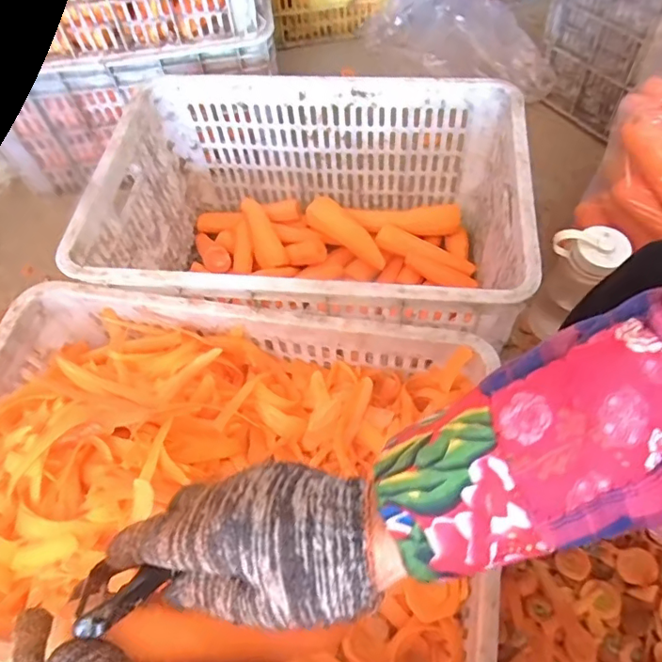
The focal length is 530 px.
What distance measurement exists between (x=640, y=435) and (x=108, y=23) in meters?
0.863

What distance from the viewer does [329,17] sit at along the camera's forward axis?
119.9 cm

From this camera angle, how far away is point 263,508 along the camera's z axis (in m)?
0.251

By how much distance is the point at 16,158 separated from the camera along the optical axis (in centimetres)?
93.4

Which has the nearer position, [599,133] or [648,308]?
[648,308]

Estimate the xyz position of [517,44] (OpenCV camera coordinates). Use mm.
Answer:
(365, -560, 1045)

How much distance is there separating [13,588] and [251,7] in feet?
2.565

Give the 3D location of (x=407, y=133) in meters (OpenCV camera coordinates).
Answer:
(0.110, -0.284, 0.769)

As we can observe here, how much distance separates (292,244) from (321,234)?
1.91 inches

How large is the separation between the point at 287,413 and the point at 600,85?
872 mm

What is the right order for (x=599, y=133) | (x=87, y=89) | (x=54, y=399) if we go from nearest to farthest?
(x=54, y=399)
(x=87, y=89)
(x=599, y=133)

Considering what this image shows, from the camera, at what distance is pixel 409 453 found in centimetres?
25.6

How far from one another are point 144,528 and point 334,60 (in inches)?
48.73

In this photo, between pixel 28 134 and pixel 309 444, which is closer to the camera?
pixel 309 444

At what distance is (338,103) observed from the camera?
0.737m

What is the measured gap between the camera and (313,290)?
0.549 meters

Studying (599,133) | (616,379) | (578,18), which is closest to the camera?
(616,379)

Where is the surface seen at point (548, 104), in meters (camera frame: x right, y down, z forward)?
(0.435, -0.452, 1.068)

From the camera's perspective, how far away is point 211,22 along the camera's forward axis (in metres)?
0.787

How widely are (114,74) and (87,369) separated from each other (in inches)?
20.51

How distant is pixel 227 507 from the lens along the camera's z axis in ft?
0.825

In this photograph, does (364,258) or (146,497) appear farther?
(364,258)

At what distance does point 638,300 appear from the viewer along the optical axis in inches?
9.96
